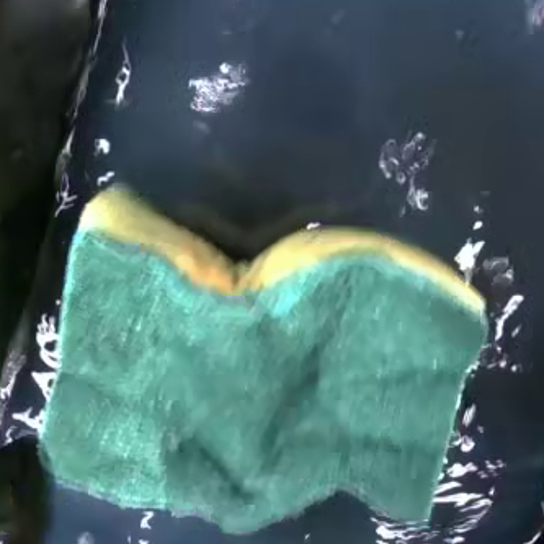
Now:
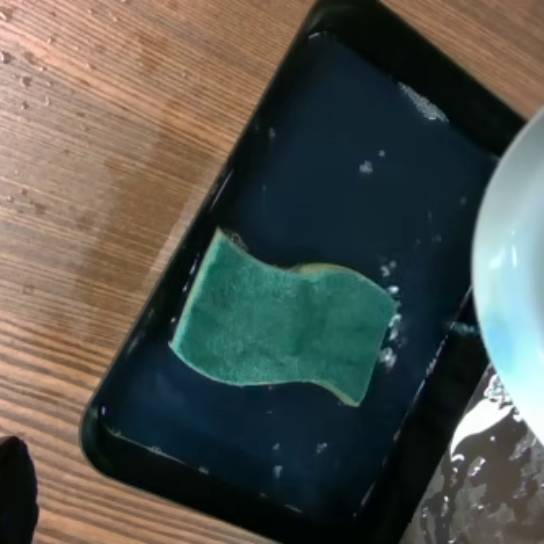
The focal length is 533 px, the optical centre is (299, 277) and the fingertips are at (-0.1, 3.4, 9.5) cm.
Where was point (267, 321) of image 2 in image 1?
[205, 392]
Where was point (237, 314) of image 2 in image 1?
[150, 378]
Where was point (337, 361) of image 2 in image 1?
[363, 447]
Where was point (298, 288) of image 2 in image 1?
[252, 328]
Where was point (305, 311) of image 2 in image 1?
[274, 371]
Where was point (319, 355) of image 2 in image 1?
[321, 447]
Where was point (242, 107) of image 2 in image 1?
out of view
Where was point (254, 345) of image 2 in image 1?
[191, 441]
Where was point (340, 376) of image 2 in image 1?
[373, 476]
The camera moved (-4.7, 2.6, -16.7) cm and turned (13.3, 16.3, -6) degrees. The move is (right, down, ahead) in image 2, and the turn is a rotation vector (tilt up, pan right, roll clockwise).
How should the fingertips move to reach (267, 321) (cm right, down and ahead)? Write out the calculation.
Same point in image 1: (205, 392)
Lens distortion: small
Without the rotation = (205, 392) rotated by (-13.3, -16.3, 6) degrees = (-3, 530)
Parallax in x = -3 - 267 = -270 px
Pixels from centre = -3 - 299 = -302 px
Depth = (focal length * move right - pixels from centre * move ahead) / parallax = (533 * (-4.7) - (-302) * (-16.7)) / (-270) = (-2505.1 - 5043.4) / (-270) = -7548.5 / (-270) = 28.0 cm
Right of the camera = (x - centre x) * depth / focal length = (267 - 299) * 28.0 / 533 = -1.7 cm
Down from the camera = (y - centre y) * depth / focal length = (321 - 277) * 28.0 / 533 = 2.3 cm
From the fingertips = (right, down, depth) - fingertips = (-1.7, 2.3, 28.0) - (-0.1, 3.4, 9.5) = (-1.6, -1.1, 18.5) cm
Is that point where the fingertips would close? no
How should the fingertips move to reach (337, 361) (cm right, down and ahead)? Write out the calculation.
Same point in image 1: (363, 447)
Lens distortion: small
Without the rotation = (363, 447) rotated by (-13.3, -16.3, 6) degrees = (181, 599)
Parallax in y = 599 - 361 = 238 px
Pixels from centre = 599 - 277 = 322 px
Depth = (focal length * move down - pixels from centre * move ahead) / parallax = (533 * 2.6 - 322 * (-16.7)) / 238 = (1385.8 - (-5377.4)) / 238 = 6763.2 / 238 = 28.4 cm
Right of the camera = (x - centre x) * depth / focal length = (337 - 299) * 28.4 / 533 = 2.0 cm
Down from the camera = (y - centre y) * depth / focal length = (361 - 277) * 28.4 / 533 = 4.5 cm
From the fingertips = (right, down, depth) - fingertips = (2.0, 4.5, 28.4) - (-0.1, 3.4, 9.5) = (2.1, 1.1, 18.9) cm
Is that point where the fingertips would close? no
